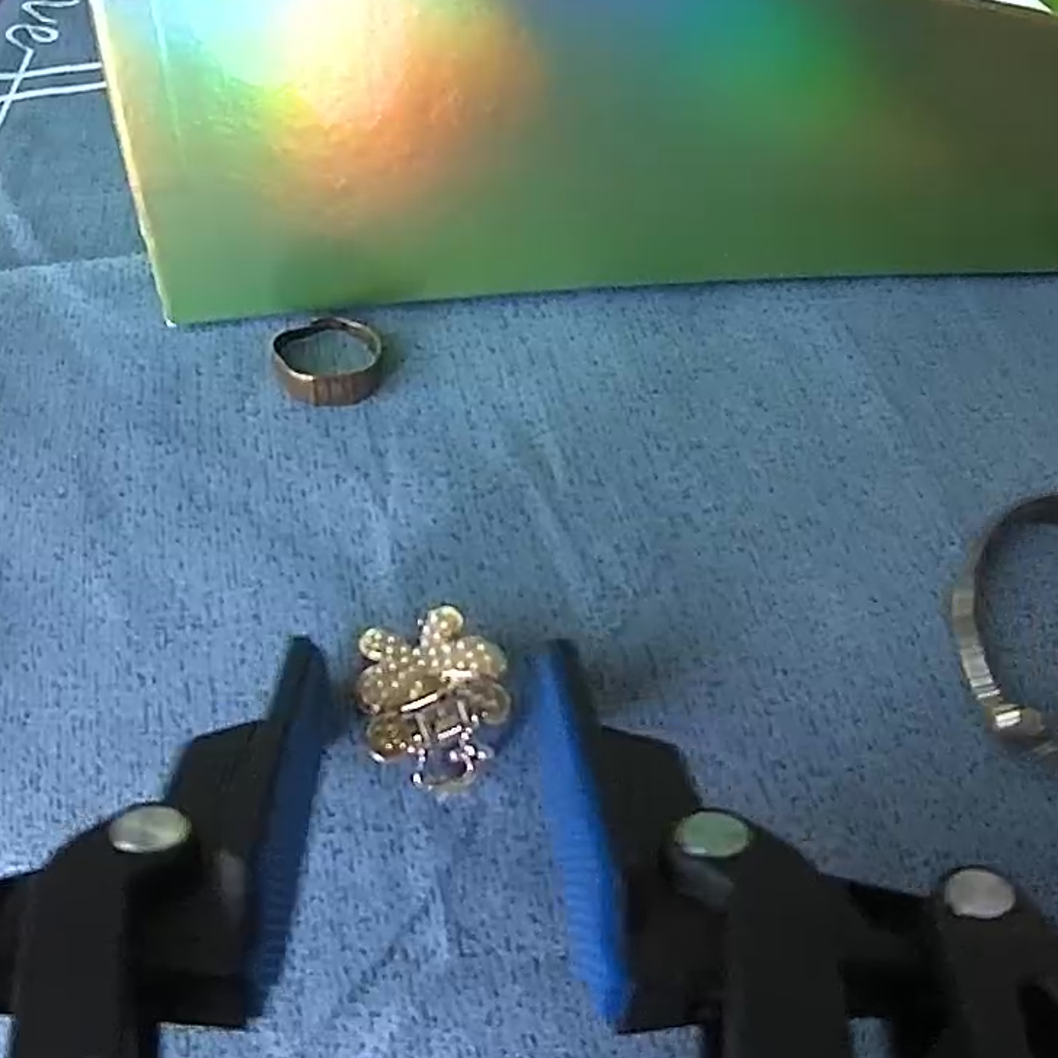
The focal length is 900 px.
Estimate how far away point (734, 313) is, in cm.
17.9
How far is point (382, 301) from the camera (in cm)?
17.3
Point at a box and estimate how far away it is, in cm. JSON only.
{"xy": [657, 137], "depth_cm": 14.8}
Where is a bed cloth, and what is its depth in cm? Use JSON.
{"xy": [76, 533], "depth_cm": 14.5}
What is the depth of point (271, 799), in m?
0.083
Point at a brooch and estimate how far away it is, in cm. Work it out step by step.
Location: (430, 700)
Endpoints: (360, 727), (509, 678)
Apparent span = sqrt((509 - 360)^2 + (727 - 678)^2) = 157 px
Real span ≈ 2.2 cm
Distance = focal length * real span / apparent span = 900 * 2.2 / 157 = 12.6 cm
